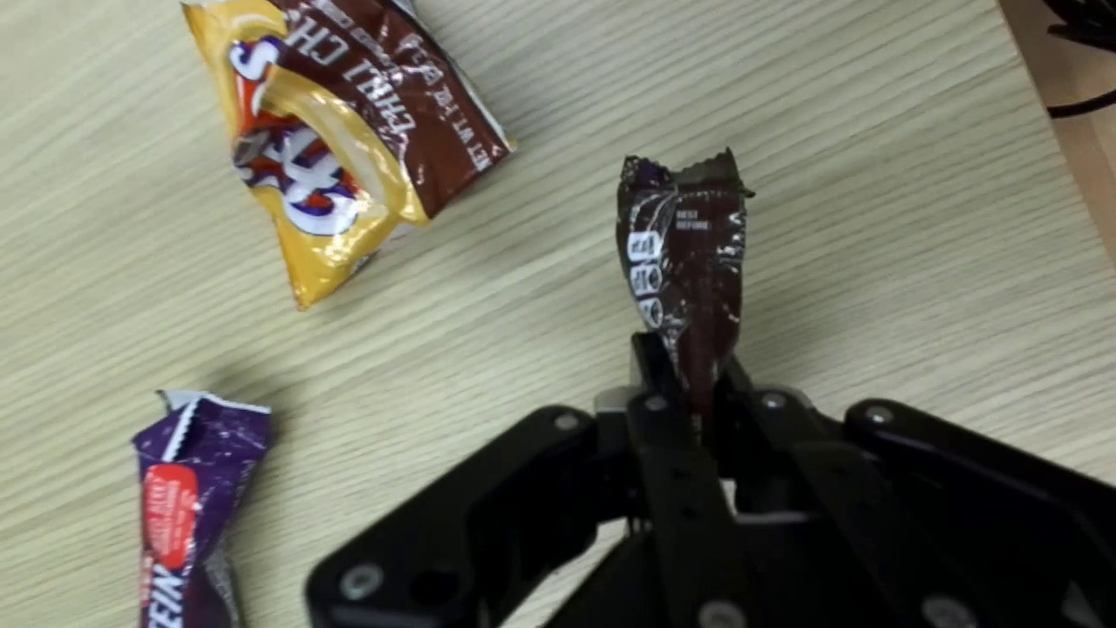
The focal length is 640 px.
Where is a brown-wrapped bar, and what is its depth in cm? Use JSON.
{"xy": [697, 261], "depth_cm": 13.7}
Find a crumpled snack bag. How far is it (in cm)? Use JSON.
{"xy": [349, 131], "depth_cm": 20.8}
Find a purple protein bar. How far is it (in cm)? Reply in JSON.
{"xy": [196, 506], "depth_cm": 23.8}
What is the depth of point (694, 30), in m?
0.232
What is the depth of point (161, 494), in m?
0.237
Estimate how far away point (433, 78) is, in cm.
20.4
